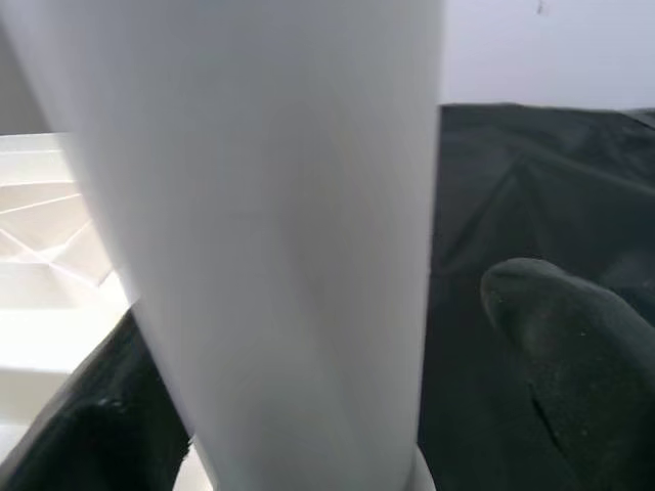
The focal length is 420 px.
distance from camera to the surface at (469,235):
28.6 centimeters
camera-to-surface at (188,103) distance:
5.2 centimeters
sensor-to-surface at (123,319) distance:
6.7 centimeters
straight-line distance the surface at (604,318) to the surface at (188,103):
7.0 centimeters
